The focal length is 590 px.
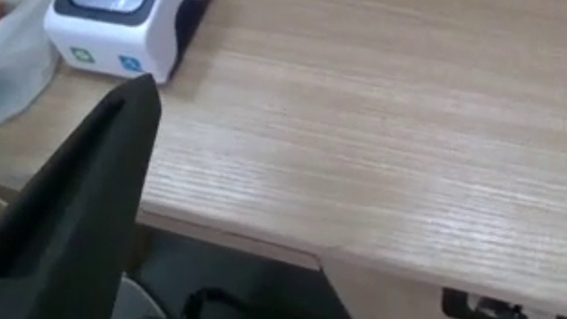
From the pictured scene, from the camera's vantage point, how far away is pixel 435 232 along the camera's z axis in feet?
1.31

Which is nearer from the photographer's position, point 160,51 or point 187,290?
point 160,51

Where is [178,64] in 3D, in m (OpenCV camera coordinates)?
(-0.085, -0.079, 0.499)

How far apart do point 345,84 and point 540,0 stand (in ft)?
0.58

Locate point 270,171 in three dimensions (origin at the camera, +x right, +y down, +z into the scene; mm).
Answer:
(-8, 8, 441)

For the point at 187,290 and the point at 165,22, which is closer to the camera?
the point at 165,22

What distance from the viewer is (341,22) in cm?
48.6

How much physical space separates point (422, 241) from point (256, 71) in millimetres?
191

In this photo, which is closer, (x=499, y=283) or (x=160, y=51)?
(x=499, y=283)

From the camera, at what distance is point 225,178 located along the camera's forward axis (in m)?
0.45

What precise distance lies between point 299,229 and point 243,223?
0.134 ft

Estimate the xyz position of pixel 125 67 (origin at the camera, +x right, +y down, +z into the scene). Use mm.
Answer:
(-124, -73, 482)

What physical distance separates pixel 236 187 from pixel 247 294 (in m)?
0.71

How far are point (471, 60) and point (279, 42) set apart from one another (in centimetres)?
15.7

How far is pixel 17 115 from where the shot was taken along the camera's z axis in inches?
19.95

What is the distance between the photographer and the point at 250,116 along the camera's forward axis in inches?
18.23

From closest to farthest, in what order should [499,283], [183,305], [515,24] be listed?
[499,283] → [515,24] → [183,305]

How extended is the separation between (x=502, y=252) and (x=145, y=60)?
29.6 cm

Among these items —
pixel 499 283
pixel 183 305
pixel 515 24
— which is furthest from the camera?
pixel 183 305

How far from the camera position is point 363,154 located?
432 millimetres

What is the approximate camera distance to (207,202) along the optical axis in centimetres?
43.9

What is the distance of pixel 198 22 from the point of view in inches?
20.07

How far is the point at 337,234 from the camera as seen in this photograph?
1.348ft
